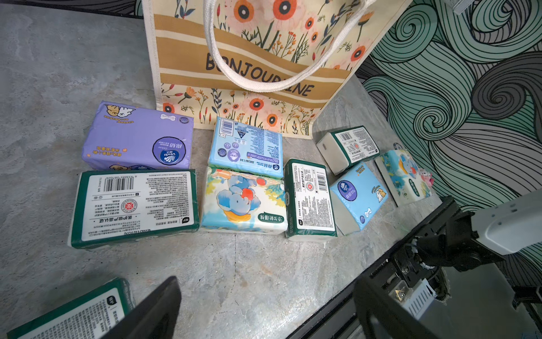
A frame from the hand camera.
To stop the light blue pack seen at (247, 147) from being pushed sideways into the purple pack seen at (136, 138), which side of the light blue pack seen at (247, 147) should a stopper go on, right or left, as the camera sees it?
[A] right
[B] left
B
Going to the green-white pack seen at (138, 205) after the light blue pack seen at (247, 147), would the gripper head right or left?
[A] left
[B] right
A
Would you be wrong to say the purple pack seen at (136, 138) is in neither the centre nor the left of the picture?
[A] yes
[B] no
A
